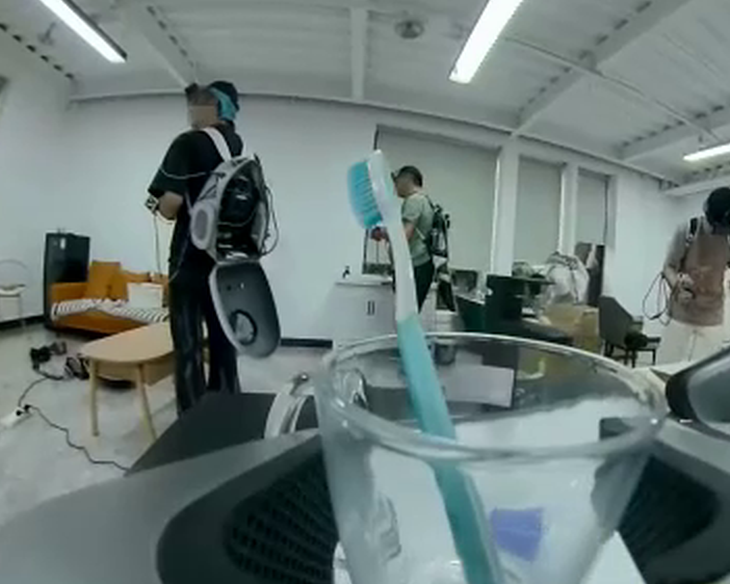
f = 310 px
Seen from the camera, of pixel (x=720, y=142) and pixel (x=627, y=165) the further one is pixel (x=627, y=165).
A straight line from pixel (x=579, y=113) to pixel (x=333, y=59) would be 2.75 meters long.
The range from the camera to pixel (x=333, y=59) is 2.75 meters.
